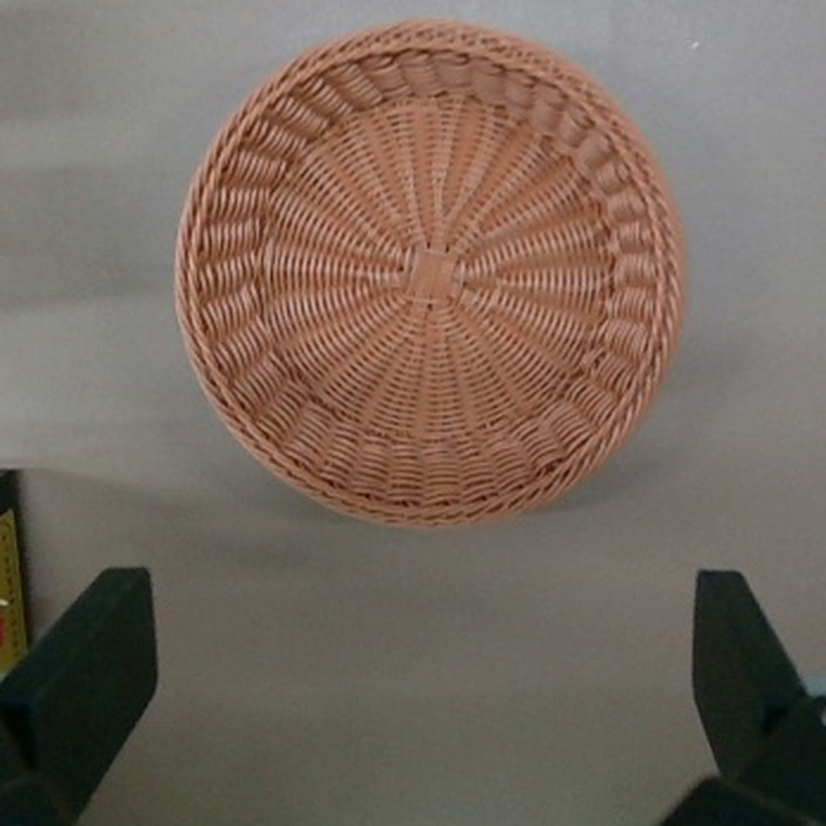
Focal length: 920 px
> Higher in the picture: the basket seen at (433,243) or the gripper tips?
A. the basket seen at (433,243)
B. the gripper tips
A.
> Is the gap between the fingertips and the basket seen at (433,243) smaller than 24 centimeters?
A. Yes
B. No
B.
